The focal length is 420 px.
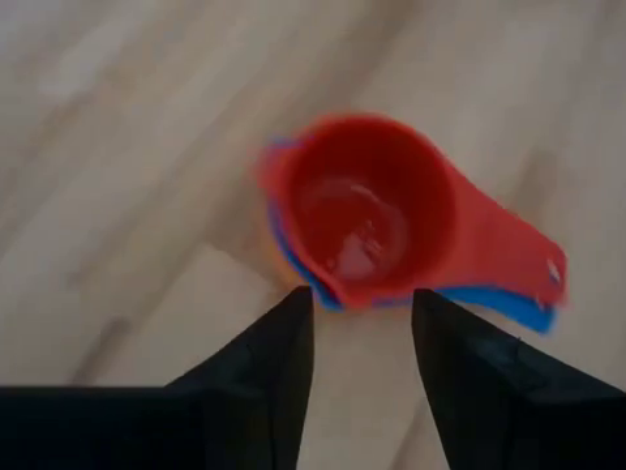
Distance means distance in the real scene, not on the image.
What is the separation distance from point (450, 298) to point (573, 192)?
153 millimetres

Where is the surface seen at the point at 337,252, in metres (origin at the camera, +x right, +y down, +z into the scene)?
(0.012, 0.009, 0.209)

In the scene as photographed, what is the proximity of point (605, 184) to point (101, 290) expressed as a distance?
0.995 feet

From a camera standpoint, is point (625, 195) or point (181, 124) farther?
point (625, 195)

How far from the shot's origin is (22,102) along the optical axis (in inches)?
8.58

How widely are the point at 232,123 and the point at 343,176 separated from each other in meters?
0.071

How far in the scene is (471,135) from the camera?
258mm

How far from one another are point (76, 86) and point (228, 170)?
90 millimetres

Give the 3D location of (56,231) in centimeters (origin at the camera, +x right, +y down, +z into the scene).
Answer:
(-12.1, -0.1, 20.4)

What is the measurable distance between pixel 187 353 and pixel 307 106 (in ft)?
0.484

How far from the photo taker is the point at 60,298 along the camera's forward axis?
0.644ft

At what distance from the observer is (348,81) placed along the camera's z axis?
25.3 cm

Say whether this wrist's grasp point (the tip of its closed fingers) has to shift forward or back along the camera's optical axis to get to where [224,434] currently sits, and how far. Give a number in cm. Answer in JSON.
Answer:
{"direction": "back", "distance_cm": 6.8}

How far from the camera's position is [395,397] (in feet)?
0.683

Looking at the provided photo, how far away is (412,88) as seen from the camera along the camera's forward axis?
260mm

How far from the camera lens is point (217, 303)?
20.7 cm

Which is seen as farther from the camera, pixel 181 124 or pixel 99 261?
pixel 181 124

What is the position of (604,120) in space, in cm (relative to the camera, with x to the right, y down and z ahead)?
(20.1, -7.9, 28.0)

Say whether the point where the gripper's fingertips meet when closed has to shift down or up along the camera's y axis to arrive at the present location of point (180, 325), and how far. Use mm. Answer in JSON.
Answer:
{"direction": "down", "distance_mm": 23}

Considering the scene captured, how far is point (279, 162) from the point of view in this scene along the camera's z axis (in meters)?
0.168

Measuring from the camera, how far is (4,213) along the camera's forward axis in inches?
7.97

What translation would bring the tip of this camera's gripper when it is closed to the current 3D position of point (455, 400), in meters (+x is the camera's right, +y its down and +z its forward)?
(0.012, 0.011, -0.030)

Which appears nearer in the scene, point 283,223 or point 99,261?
point 283,223

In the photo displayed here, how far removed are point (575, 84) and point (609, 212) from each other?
0.094 metres

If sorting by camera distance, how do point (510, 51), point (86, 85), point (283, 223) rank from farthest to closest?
1. point (510, 51)
2. point (86, 85)
3. point (283, 223)

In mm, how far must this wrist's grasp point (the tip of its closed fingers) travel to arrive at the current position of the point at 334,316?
108

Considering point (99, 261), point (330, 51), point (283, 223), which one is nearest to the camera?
point (283, 223)
